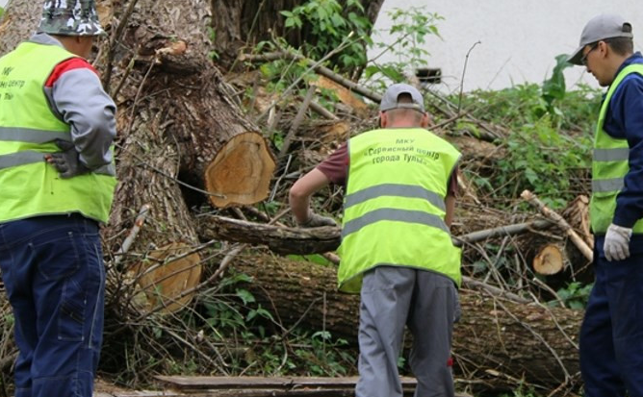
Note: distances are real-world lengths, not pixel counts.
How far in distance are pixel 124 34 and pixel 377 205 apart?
3.64m

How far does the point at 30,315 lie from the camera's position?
12.3 metres

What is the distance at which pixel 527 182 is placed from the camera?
18.8 m

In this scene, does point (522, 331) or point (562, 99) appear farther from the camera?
point (562, 99)

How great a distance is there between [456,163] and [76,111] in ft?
6.88

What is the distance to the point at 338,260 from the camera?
16778 millimetres

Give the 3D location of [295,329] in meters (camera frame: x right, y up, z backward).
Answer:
(-0.14, -0.71, -15.70)

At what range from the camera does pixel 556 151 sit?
19.4 m

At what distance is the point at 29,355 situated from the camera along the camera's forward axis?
12291mm

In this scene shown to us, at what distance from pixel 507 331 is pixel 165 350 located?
1814mm

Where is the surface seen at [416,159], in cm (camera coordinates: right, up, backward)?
(42, 18, -1289)

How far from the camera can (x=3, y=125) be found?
1221 centimetres

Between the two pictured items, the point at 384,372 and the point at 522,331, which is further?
the point at 522,331

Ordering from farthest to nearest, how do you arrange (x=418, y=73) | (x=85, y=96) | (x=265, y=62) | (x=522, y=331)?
(x=418, y=73) → (x=265, y=62) → (x=522, y=331) → (x=85, y=96)

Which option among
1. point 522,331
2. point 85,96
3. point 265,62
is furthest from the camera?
point 265,62

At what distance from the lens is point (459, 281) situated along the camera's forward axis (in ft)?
43.3

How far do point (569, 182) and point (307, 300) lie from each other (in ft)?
12.5

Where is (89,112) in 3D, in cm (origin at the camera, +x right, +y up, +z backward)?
(-95, 35, -1186)

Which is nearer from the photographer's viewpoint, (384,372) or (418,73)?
(384,372)

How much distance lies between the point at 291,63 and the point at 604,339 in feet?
20.8

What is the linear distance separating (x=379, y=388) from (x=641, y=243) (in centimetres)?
132

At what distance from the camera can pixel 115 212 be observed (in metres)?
15.4

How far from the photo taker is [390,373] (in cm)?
1263
